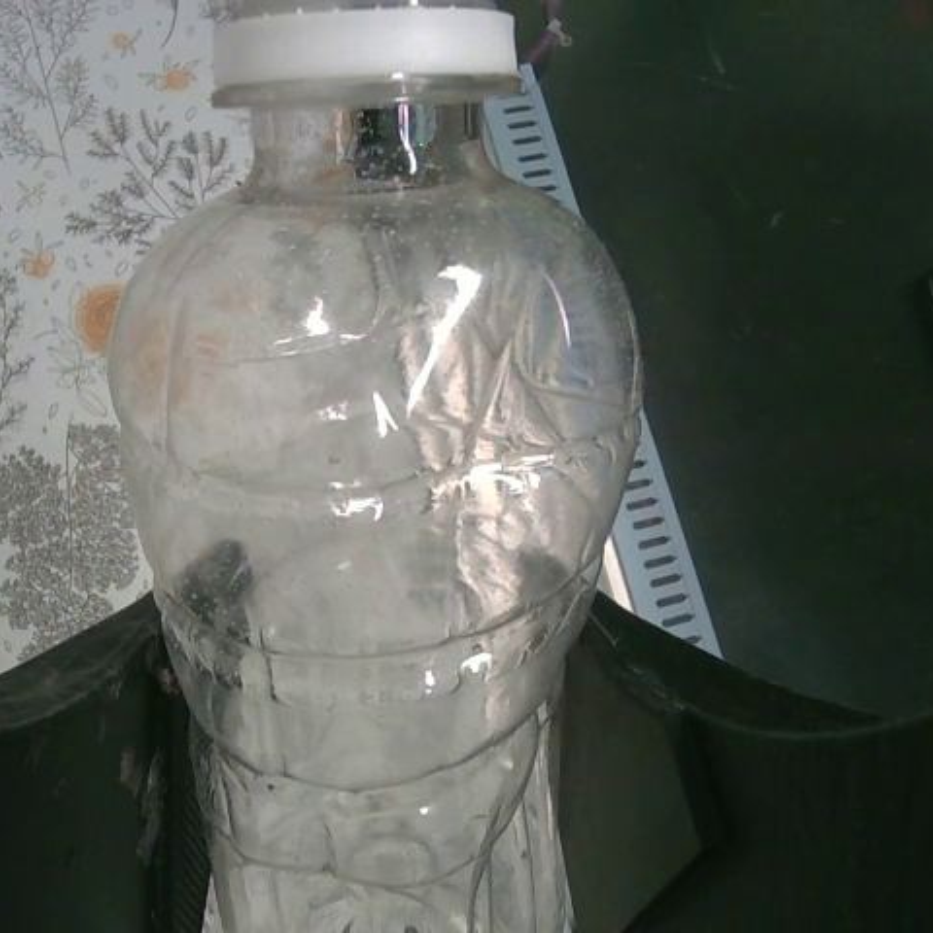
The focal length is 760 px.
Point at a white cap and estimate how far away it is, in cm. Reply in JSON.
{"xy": [381, 43], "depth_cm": 6.8}
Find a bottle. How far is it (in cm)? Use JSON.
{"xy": [374, 360], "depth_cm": 6.9}
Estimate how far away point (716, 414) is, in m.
0.442
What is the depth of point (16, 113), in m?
0.442
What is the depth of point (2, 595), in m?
0.385
